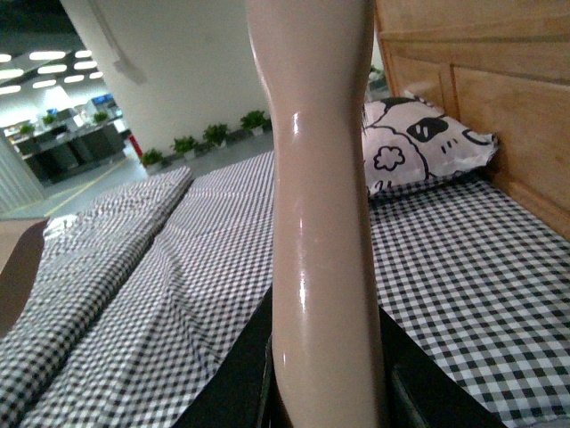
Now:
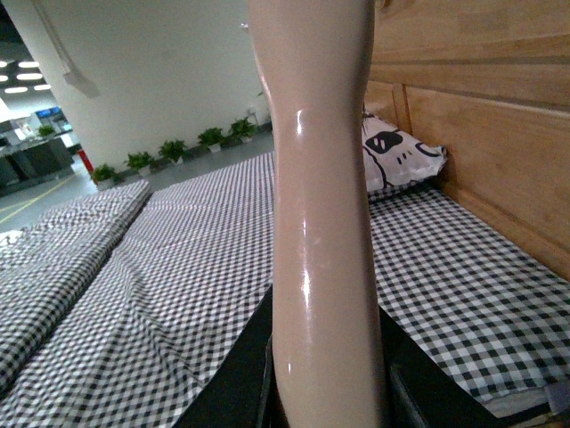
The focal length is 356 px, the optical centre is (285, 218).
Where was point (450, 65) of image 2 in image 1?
[504, 43]
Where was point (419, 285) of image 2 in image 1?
[458, 288]
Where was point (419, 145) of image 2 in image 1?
[466, 133]
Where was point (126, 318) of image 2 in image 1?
[163, 307]
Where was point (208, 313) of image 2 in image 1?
[240, 306]
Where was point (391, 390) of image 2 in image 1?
on the gripper
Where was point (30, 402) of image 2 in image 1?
[78, 382]
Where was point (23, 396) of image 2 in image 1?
[72, 375]
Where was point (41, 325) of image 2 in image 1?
[89, 309]
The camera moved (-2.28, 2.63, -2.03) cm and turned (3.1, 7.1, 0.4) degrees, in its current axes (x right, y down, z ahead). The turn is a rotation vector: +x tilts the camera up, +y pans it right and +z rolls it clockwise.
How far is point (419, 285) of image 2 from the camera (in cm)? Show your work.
Same point in image 1: (458, 288)
Lens distortion: small
Without the rotation = (458, 288) rotated by (-3.1, -7.1, -0.4) degrees = (408, 303)
Disparity in y = 303 - 285 = 18 px
Pixels from centre = 303 - 218 = 85 px
Depth = (focal length * move down - pixels from centre * move ahead) / disparity = (356 * 2.63 - 85 * (-2.03)) / 18 = (936.28 - (-172.55)) / 18 = 1108.83 / 18 = 61.6 cm
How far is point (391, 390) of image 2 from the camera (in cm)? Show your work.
Same point in image 1: it moves with the camera, so can't triangulate
Depth: about 7.2 cm
